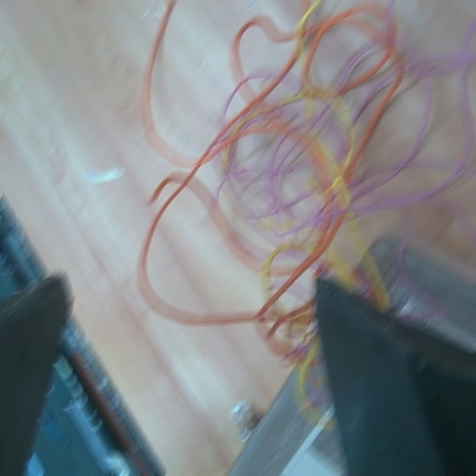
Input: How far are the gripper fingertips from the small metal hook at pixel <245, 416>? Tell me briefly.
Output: Distance is 5.9 in.
